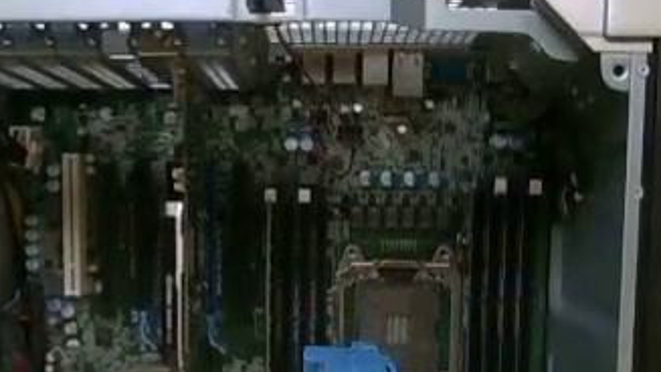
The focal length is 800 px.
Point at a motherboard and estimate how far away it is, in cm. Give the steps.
Position in the image: (215, 233)
Opposite edges: (24, 290), (543, 324)
Apparent span = sqrt((543 - 24)^2 + (324 - 290)^2) = 520 px
Physical span ≈ 32.1 cm
Depth = focal length * physical span / apparent span = 800 * 32.1 / 520 = 49.4 cm
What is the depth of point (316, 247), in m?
0.490
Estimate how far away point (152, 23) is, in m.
0.336
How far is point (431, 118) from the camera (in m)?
0.482
